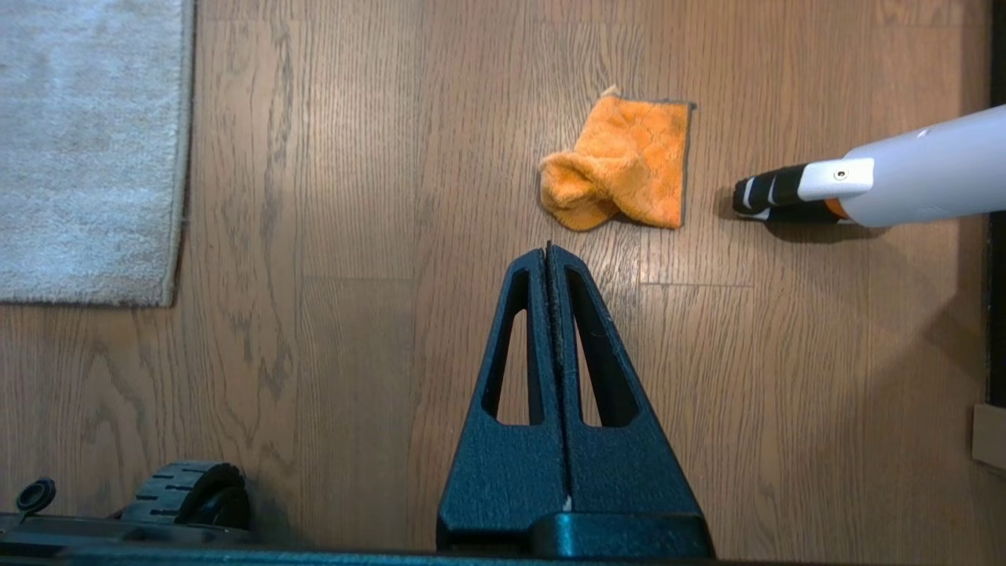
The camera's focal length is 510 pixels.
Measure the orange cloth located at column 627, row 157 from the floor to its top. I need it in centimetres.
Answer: 6.6 centimetres
